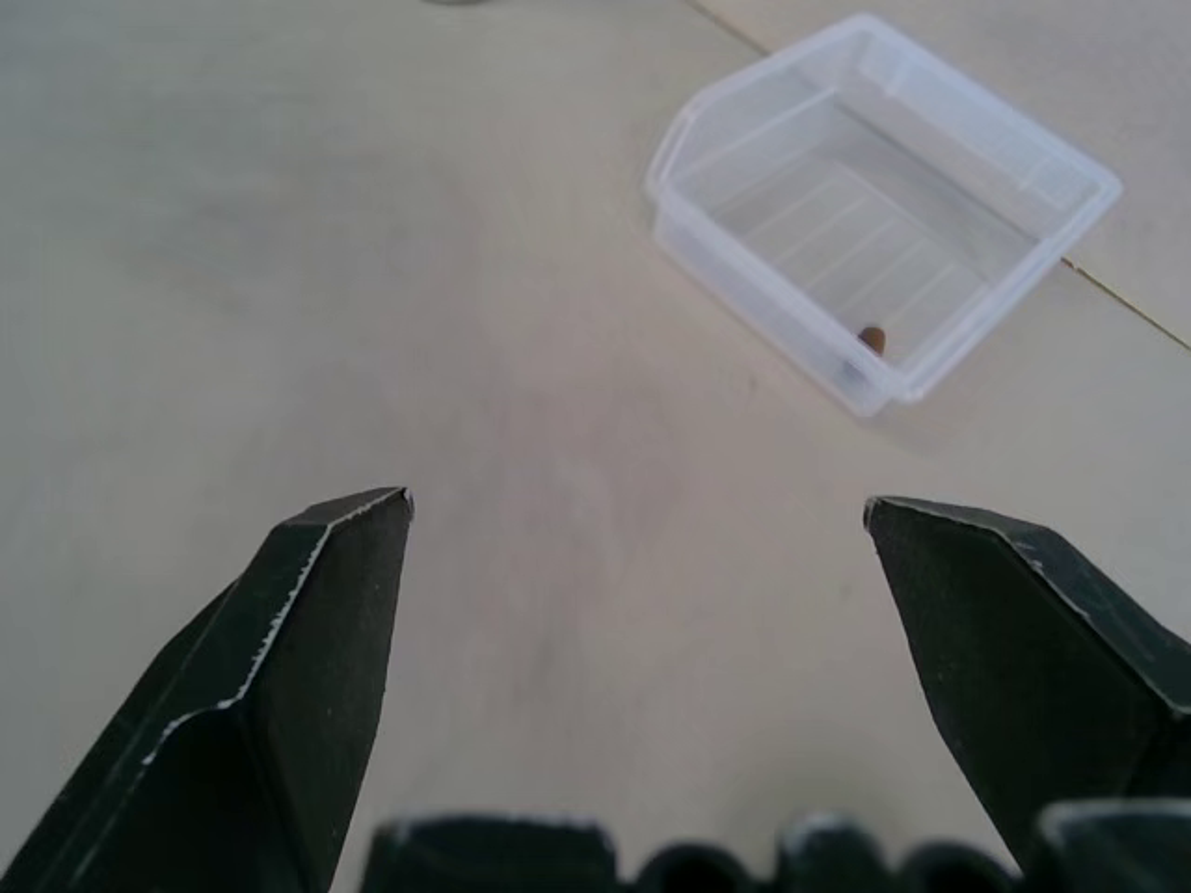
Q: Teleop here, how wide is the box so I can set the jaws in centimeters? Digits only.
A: 10.8
